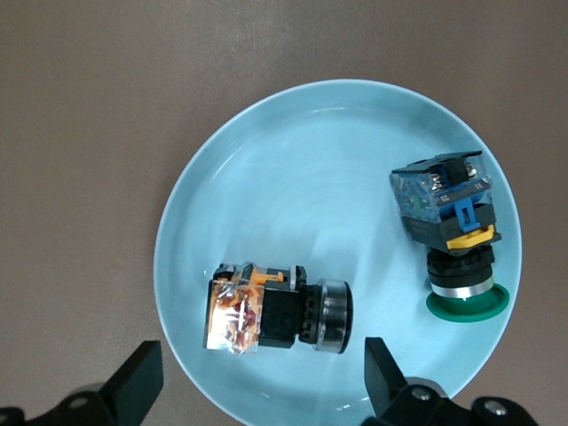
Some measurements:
Q1. whether point (243, 256) is farther from the viewer than point (285, 294)
Yes or no?
A1. yes

Q2. whether point (486, 388) is farther from the viewer than the light blue plate at pixel (292, 150)
Yes or no?
A2. yes

Q3. The orange switch at pixel (265, 311) is how far from the green cap at pixel (470, 307)? [inches] Roughly is fine.
A3. Just about 4 inches.

Q4. Along the viewing direction, how far away is the green cap at pixel (470, 307)? [inches] Roughly is fine.
A4. It's about 7 inches away.

Q5. What's the z-distance of the orange switch at pixel (265, 311) from the camera? [inches] Roughly is fine.
A5. Its depth is about 6 inches.

Q6. Camera-to-point (360, 58) range? [inches] Roughly is fine.
A6. 7 inches.

Q7. At what distance from the camera does point (433, 271) appear? [inches] Roughly is fine.
A7. I'd estimate 7 inches.

